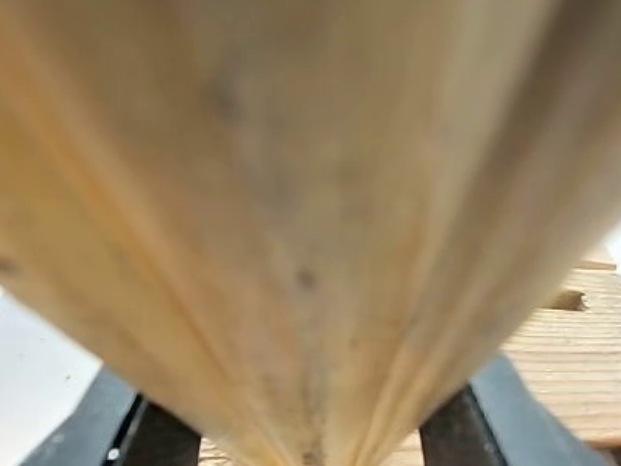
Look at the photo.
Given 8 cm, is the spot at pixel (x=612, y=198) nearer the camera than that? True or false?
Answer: true
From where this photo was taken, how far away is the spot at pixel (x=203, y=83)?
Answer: approximately 3.6 cm
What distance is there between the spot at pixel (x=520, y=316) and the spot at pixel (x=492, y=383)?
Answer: approximately 1.5 cm
